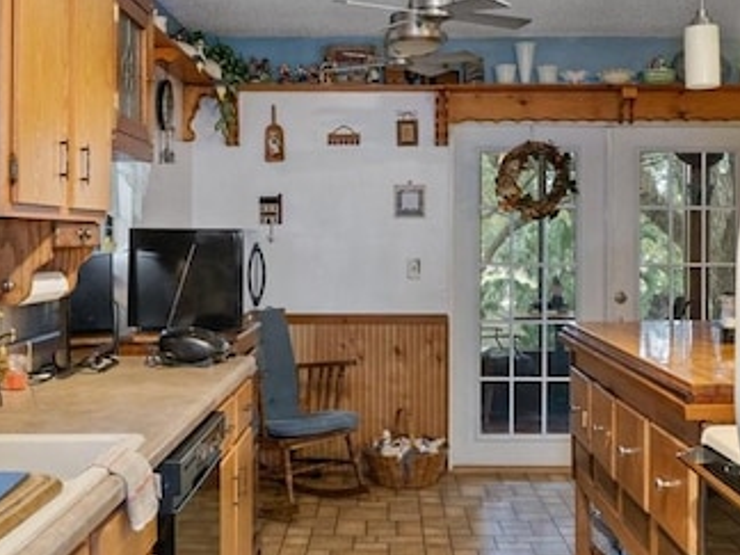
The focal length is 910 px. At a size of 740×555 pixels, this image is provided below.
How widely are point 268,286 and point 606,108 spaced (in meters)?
2.18

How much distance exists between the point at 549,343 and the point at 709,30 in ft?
7.97

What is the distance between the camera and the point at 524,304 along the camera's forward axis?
5.28 m

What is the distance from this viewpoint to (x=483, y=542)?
13.0 ft

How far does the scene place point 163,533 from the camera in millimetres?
1903

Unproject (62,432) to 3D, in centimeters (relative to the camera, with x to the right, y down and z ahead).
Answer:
(-64, 33, 193)

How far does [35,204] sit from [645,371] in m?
1.56

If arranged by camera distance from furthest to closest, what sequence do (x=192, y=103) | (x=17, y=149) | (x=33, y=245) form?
(x=192, y=103) > (x=33, y=245) > (x=17, y=149)

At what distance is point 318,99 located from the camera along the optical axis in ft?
17.2

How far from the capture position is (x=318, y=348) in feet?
17.2

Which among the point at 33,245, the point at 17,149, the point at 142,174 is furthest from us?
the point at 142,174

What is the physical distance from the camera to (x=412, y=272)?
5.27 metres

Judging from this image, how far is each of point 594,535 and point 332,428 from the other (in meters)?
1.45

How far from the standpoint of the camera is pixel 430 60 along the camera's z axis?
4.06 metres

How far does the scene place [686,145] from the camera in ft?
17.2

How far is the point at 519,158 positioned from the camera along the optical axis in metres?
5.17

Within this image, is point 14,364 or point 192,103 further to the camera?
point 192,103

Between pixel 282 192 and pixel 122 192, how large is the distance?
1.42m

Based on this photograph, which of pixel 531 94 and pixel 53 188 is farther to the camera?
pixel 531 94

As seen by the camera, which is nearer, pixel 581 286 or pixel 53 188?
pixel 53 188

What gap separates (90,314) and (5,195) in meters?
1.30

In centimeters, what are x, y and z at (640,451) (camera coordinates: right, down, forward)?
(70, 45, 234)

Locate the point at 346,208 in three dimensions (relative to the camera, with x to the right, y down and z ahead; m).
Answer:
(-0.14, -0.40, 5.27)
